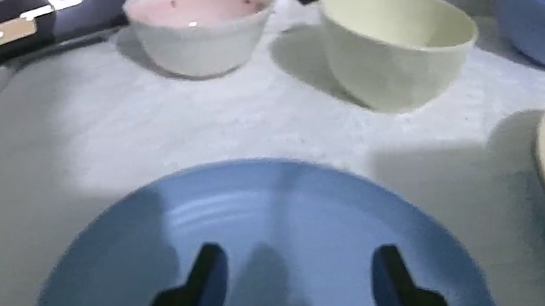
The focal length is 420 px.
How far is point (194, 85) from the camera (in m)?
0.307
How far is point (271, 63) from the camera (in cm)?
33.7
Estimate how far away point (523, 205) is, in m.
0.233
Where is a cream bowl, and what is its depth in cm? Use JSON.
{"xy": [397, 48], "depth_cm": 24.0}
